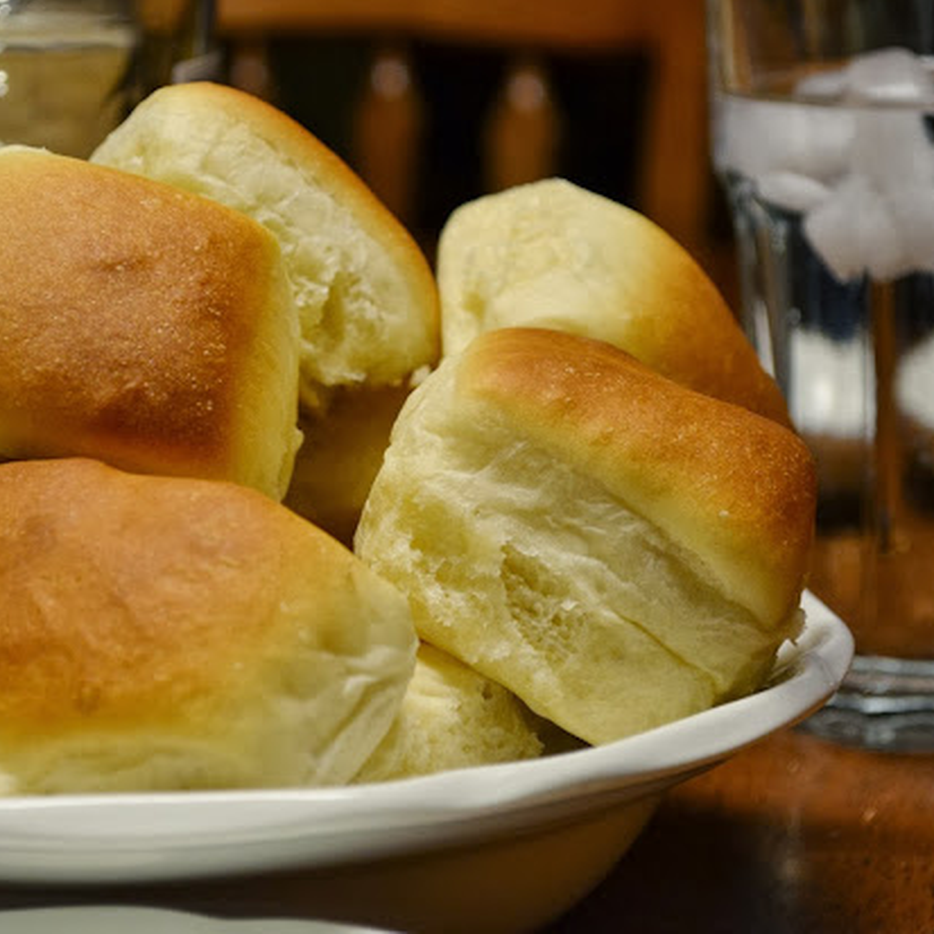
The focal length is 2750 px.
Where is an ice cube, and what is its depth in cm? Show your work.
Pixel: (905, 191)
Opposite edges: (880, 109), (928, 270)
Size in pixels = √((928 - 880)² + (270 - 109)²) = 168 px
Physical size ≈ 3.1 cm
Distance = focal length × physical size / size in pixels = 2750 × 3.1 / 168 = 50.7 cm
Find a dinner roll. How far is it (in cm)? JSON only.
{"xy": [127, 641], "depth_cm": 35.3}
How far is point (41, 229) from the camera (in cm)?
39.3
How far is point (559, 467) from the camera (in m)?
0.39
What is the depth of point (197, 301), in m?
0.40
